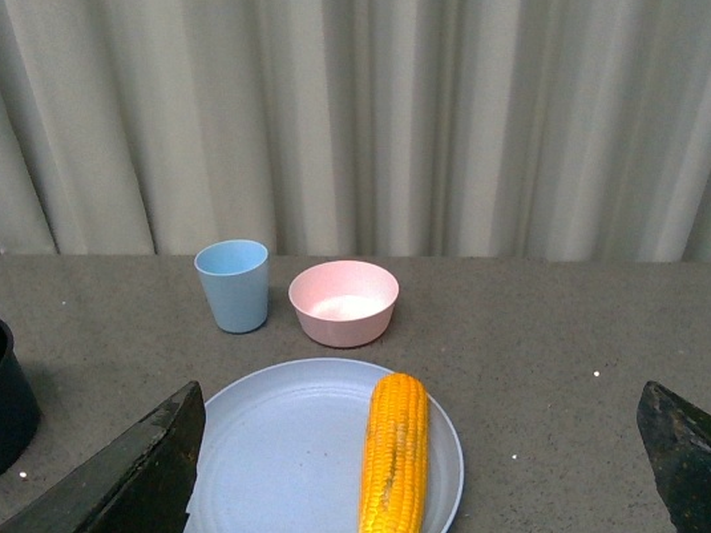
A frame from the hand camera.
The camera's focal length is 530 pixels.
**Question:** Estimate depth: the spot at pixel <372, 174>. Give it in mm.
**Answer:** about 726 mm

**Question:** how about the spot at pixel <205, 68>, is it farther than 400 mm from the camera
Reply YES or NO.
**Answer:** YES

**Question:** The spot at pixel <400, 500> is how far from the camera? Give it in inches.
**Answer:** about 13.8 in

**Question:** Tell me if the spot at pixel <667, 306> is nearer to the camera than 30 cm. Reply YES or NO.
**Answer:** NO

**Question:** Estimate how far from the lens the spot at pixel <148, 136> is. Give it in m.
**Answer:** about 0.685 m

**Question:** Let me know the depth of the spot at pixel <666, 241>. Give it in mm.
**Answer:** about 707 mm

